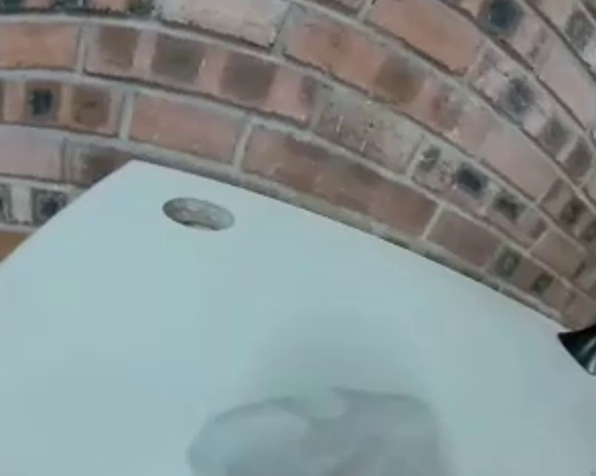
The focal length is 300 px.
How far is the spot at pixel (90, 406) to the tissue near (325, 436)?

~0.099 m.

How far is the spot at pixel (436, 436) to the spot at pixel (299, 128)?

~0.304 m.

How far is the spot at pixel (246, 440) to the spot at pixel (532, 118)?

~0.437 m.

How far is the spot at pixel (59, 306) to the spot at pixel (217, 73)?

~0.255 m.

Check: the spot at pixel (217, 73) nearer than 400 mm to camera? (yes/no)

Yes.

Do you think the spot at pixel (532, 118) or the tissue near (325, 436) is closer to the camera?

The tissue near (325, 436).

